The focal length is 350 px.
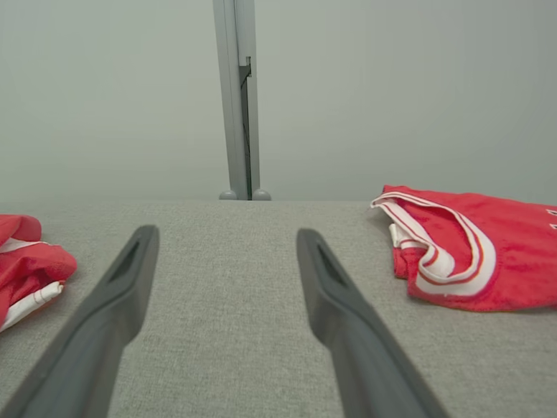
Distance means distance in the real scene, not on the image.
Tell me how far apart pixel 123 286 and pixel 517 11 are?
0.694 meters

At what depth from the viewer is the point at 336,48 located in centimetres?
59.6

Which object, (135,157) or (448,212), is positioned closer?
(448,212)

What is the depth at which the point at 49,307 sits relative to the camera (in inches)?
9.79

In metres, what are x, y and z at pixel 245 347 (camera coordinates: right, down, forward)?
(-0.022, 0.090, 0.224)

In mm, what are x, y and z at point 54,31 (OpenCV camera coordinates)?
(-411, -330, 594)

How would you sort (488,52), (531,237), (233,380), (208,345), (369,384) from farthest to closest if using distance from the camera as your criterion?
1. (488,52)
2. (531,237)
3. (208,345)
4. (233,380)
5. (369,384)

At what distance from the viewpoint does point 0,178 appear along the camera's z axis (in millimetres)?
749

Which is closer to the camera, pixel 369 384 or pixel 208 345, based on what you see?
pixel 369 384

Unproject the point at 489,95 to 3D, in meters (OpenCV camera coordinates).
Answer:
(0.342, -0.185, 0.619)

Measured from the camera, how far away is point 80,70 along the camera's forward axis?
0.626 meters

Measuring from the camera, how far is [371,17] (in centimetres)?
57.3

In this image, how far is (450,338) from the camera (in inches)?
9.39

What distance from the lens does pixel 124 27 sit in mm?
590

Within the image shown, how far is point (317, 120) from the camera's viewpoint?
65.3cm

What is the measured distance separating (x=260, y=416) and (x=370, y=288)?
132 millimetres

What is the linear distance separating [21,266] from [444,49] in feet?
2.119

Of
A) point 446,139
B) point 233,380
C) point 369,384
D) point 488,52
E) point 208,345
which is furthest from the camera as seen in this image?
point 446,139

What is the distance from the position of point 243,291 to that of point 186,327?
0.175 ft

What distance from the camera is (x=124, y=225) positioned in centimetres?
37.0

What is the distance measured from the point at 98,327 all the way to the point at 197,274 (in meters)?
0.226

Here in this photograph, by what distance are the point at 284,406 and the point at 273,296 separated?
3.39 inches

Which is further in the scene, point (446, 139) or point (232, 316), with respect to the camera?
point (446, 139)
